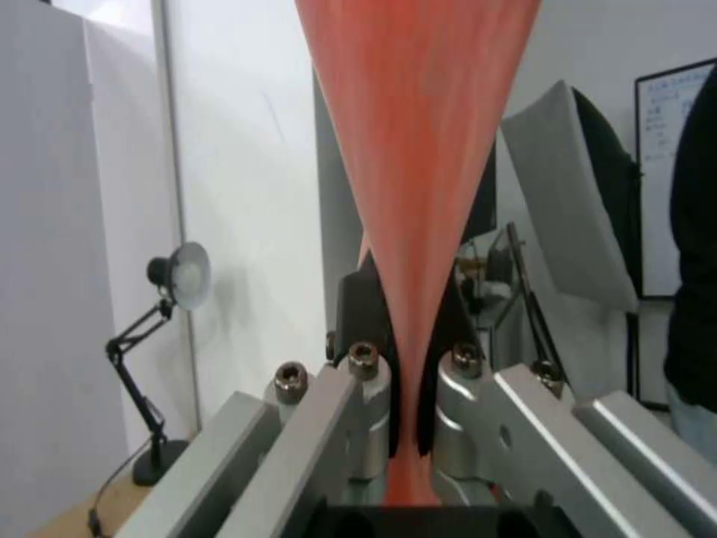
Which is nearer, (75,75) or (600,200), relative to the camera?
(75,75)

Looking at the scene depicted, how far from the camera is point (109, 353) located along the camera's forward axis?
38.67 inches

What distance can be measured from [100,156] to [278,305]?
0.848m

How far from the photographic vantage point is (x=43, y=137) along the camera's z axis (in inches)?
44.77

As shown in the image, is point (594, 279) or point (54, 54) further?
point (594, 279)

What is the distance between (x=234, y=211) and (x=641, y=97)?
6.990ft

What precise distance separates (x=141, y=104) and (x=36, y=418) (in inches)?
31.48

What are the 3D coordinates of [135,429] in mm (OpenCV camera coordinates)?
(-814, 440, 1303)

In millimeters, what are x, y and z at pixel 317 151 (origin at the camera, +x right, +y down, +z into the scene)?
(-99, -202, 838)

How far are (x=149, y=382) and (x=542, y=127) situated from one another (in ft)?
5.284

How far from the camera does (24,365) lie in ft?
3.586

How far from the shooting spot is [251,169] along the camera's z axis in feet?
3.127

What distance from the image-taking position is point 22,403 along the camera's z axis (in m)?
1.090

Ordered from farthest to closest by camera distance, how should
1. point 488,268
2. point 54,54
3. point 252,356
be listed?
point 488,268 → point 54,54 → point 252,356

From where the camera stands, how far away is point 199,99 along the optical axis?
1029 mm

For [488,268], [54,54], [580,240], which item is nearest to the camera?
[54,54]

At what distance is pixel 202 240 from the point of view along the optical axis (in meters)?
1.085

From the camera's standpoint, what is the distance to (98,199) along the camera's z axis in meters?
1.265

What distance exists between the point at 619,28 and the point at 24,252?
296.5 centimetres

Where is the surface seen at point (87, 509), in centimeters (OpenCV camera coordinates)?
(-64.1, 42.8, 84.5)

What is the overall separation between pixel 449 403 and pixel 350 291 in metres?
0.043

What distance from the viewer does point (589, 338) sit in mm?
2642

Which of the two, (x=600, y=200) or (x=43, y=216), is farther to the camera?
(x=600, y=200)
